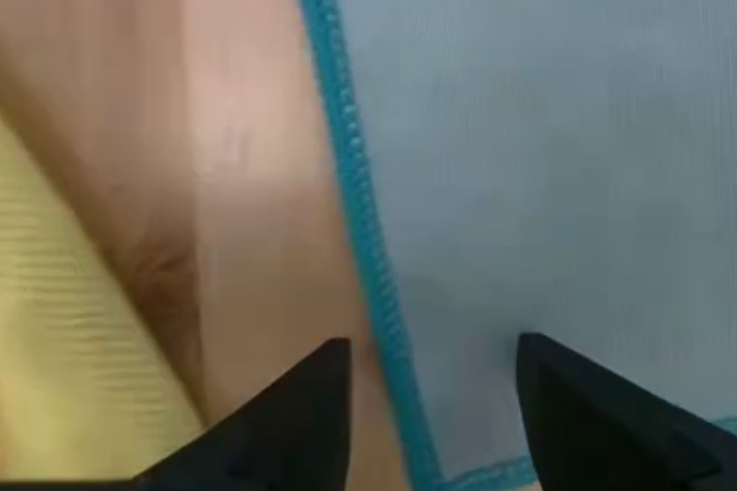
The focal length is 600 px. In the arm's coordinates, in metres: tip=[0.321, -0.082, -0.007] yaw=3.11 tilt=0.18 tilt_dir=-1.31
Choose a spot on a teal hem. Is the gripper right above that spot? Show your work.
Teal hem: pixel (369, 271)
Going straight down, the gripper lands at: (431, 361)
Offset right in the image ≈ -0.012 m
Offset up in the image ≈ 0.017 m
Image right, in the arm's axes = (cos(yaw), sin(yaw)) = (cos(3.11), sin(3.11)) = (-1.000, 0.032)
Image up, in the arm's axes = (-sin(yaw), cos(yaw)) = (-0.032, -1.000)
Move = offset right × image right + offset up × image up = -0.012 × (-1.000, 0.032) + 0.017 × (-0.032, -1.000) = (0.011, -0.017) m
Goal = tip + move = (0.321, -0.082) + (0.011, -0.017) = (0.332, -0.099) m
Length of the move = √(0.011² + (-0.017)²) = 0.02025 m
Lined up (within 0.02 m)? 0.02025 ≥ 0.02, so no
